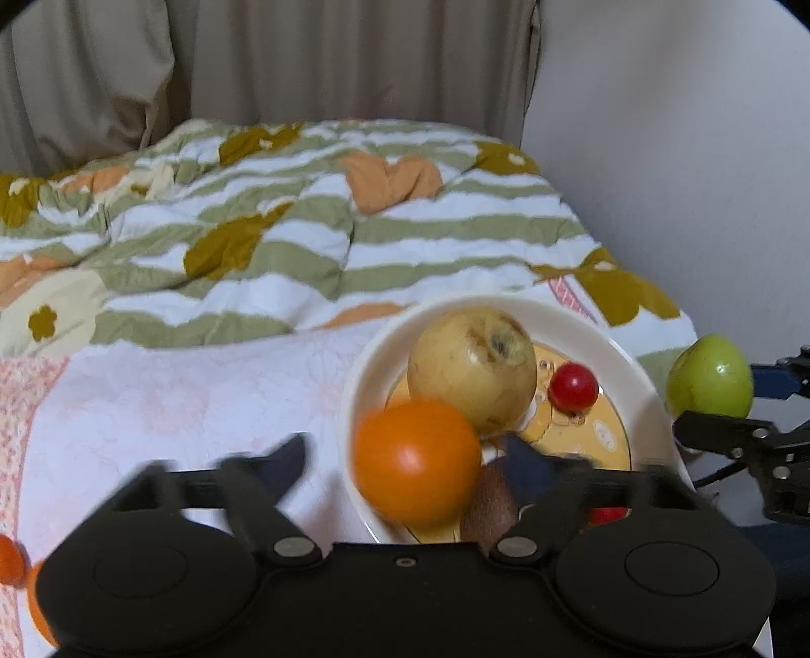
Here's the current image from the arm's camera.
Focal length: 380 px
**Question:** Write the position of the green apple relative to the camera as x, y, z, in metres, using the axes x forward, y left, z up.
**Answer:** (0.132, -0.140, -0.012)

